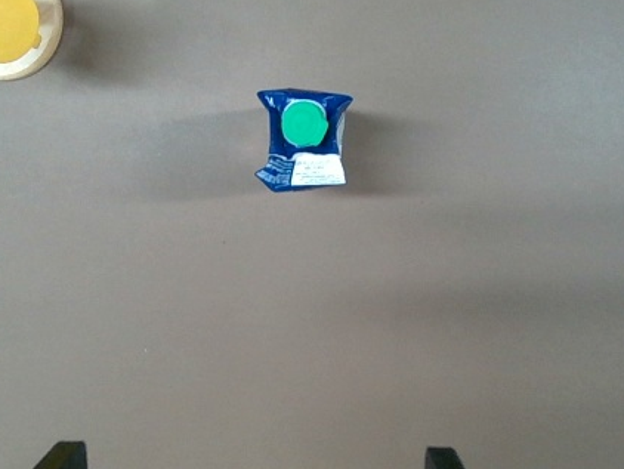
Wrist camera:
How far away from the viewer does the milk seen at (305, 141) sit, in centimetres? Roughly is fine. 41 cm
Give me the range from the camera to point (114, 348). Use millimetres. 643 mm
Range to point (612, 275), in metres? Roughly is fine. 0.63 m
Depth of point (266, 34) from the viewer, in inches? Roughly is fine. 23 in
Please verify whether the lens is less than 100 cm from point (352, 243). Yes
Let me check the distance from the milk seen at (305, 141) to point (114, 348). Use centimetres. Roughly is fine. 38 cm
